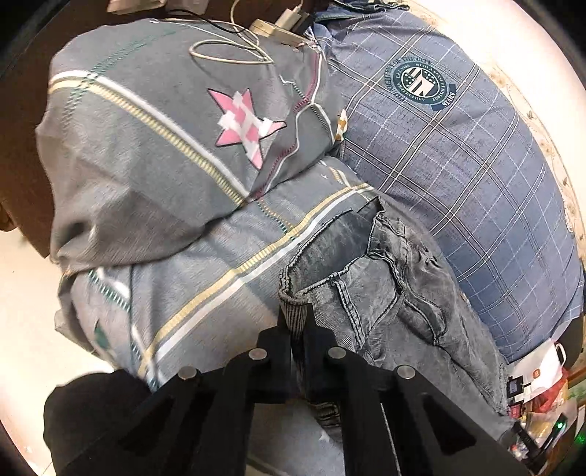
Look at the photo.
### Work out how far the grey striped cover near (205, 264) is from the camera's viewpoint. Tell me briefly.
Approximately 193 mm.

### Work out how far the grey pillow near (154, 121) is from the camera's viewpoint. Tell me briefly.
Approximately 126 mm.

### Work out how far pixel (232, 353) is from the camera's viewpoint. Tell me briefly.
Approximately 163 mm.

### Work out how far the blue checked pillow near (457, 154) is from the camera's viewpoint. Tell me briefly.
Approximately 356 mm.

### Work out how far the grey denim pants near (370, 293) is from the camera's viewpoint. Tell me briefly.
Approximately 216 mm.

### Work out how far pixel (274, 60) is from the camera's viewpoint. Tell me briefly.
Approximately 246 mm.

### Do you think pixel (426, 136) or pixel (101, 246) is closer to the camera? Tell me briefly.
Closer: pixel (101, 246)

